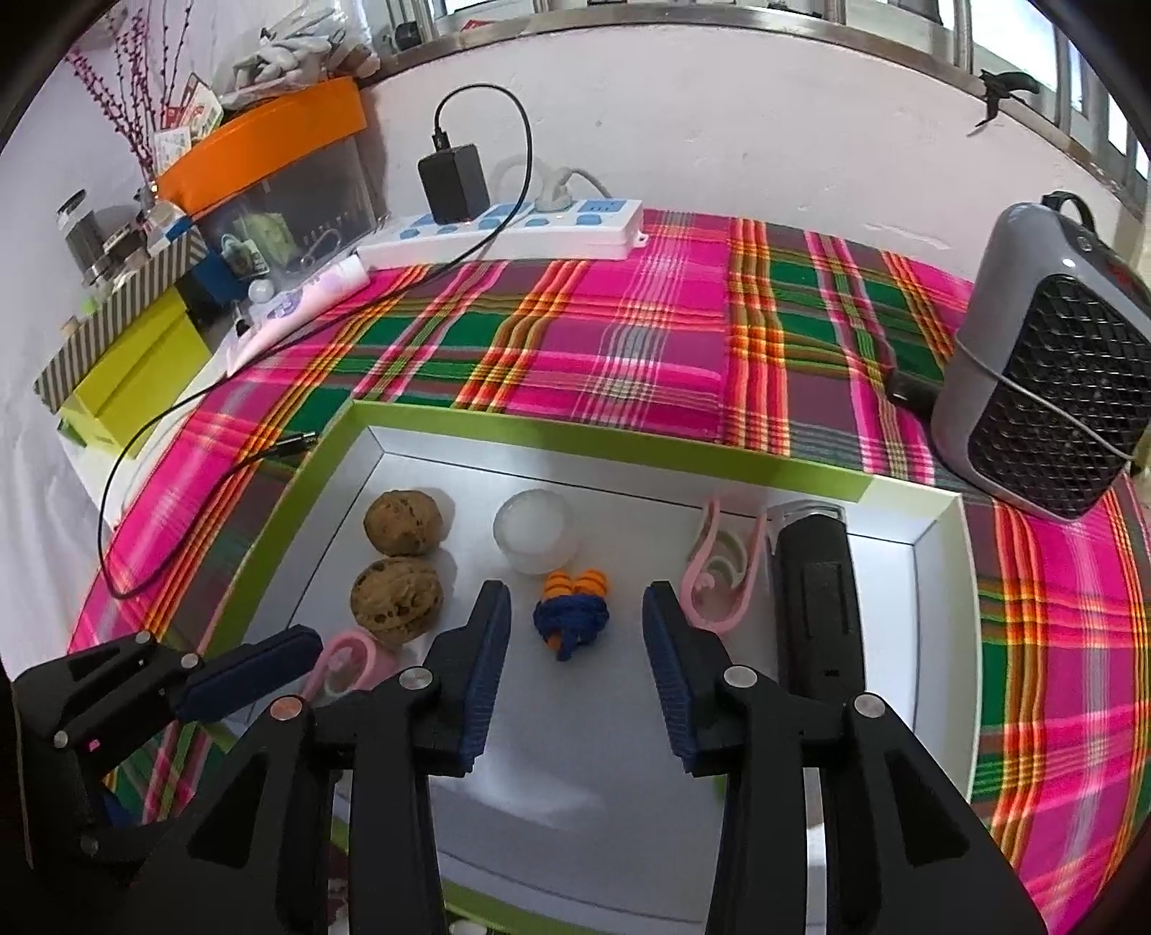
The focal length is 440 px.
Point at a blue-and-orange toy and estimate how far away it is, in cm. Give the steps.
Pixel: (569, 618)
Endpoints: (533, 616), (608, 614)
Size in the image = √((608 - 533)² + (616 - 614)²) = 75 px
True size ≈ 2.3 cm
Distance from the camera = focal length × true size / size in the image = 440 × 2.3 / 75 = 13.5 cm
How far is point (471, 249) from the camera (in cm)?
29.9
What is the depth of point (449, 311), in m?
0.273
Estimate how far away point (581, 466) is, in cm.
15.9
